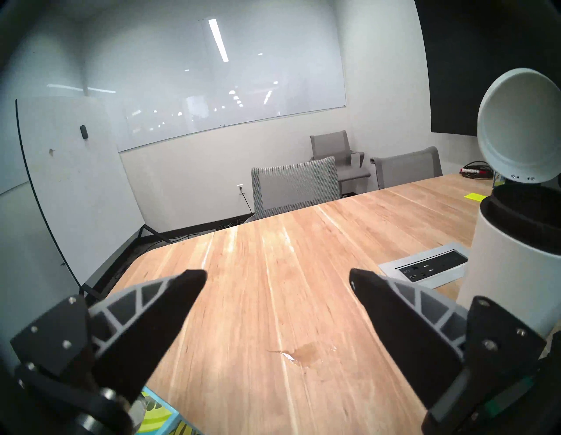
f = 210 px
Which sits further from the lens, the faint spill located at (x=306, y=352) or the desk located at (x=273, y=273)?

The desk is deeper.

What depth would a depth sensor at the camera report for the point at (x=186, y=178)?

Roughly 2.5 m.

Please tell me the depth of the point at (x=241, y=323) as seen from the camera.

Estimated at 0.4 m.

Answer this for the image: the point at (x=129, y=36) closer to the camera than the point at (x=322, y=189)? Yes or no?

No.

What depth would a depth sensor at the camera report for the point at (x=343, y=80)?

Roughly 2.4 m.

the depth at the point at (x=125, y=40)?

I'd estimate 1.9 m.

